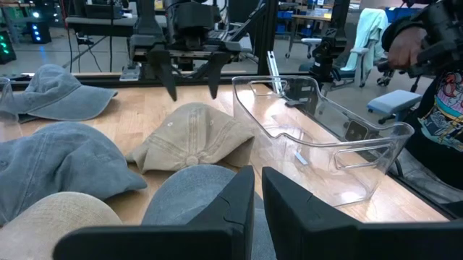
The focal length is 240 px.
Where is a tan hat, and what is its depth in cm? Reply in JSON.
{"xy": [192, 141], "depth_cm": 35.6}
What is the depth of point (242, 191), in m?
0.078
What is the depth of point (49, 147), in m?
0.270
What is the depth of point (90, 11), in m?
1.009
